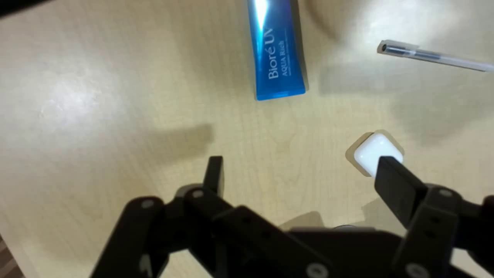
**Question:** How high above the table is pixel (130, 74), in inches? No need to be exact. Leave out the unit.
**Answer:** 0

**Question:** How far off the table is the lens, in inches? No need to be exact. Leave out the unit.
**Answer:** 13

